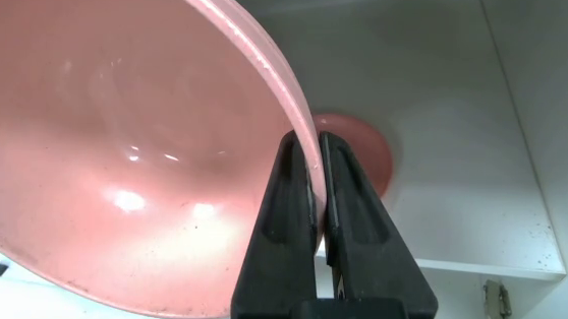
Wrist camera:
lens-to-surface at 484,188 distance	339 mm
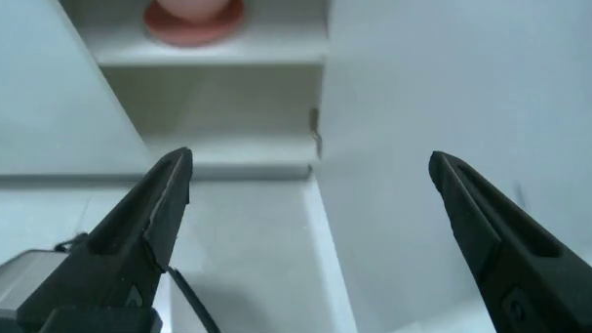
lens-to-surface at 301,82 distance	832 mm
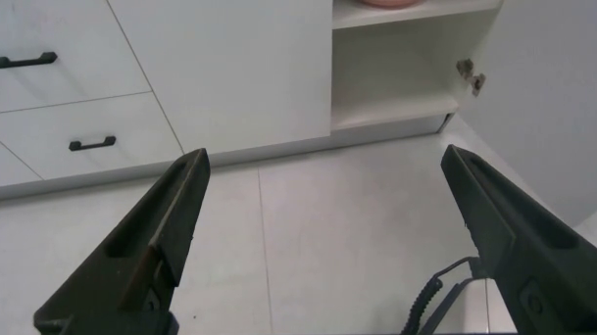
lens-to-surface at 320,29 distance	632 mm
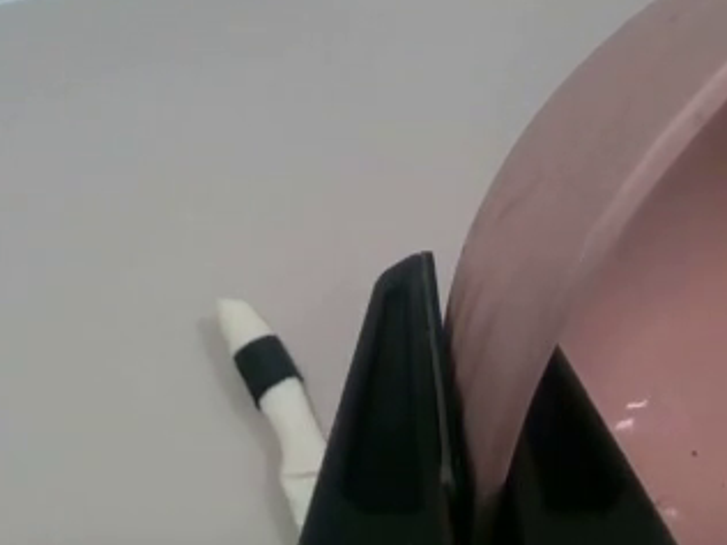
lens-to-surface at 31,355 distance	315 mm
